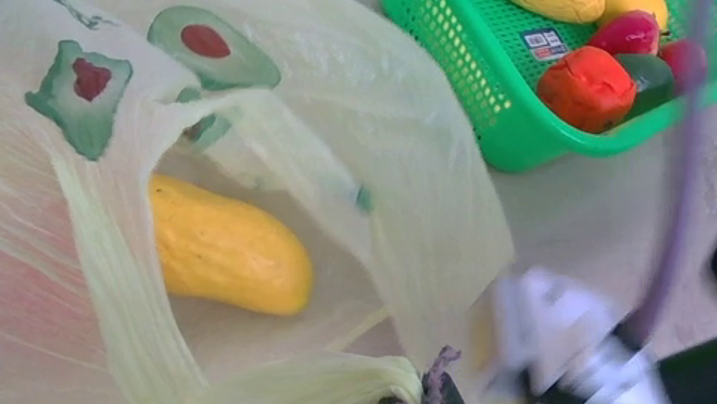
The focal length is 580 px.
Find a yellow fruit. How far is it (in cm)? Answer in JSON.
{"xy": [230, 248], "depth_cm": 28.0}
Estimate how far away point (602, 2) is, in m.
0.567
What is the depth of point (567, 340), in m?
0.188
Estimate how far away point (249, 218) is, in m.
0.291
